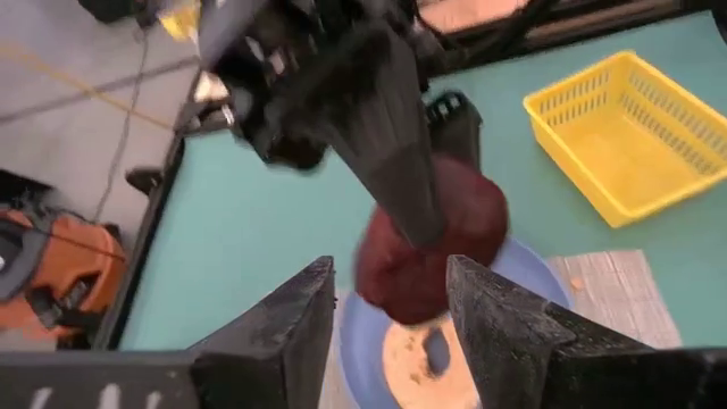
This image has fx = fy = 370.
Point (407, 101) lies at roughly 131 mm from the camera.
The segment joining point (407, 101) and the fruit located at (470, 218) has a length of 51 mm.
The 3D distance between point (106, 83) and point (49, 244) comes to 2098 mm.
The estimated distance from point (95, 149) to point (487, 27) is 2783 mm.
